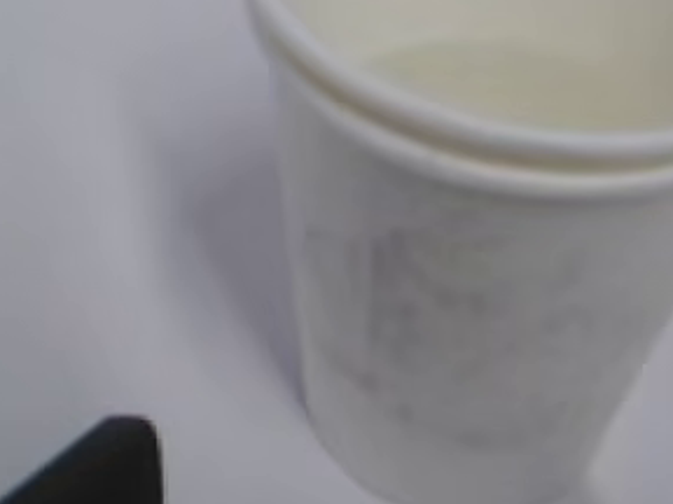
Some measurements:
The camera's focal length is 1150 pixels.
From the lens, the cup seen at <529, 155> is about 0.11 m away.
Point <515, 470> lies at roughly 0.16 m from the camera.
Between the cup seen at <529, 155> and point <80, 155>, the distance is 0.13 m.
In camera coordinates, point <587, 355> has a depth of 0.14 m.
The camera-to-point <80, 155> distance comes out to 0.22 m.
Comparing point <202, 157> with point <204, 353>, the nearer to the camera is point <204, 353>.
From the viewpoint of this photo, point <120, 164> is 0.22 m away.
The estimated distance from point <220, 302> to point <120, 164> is 0.04 m.
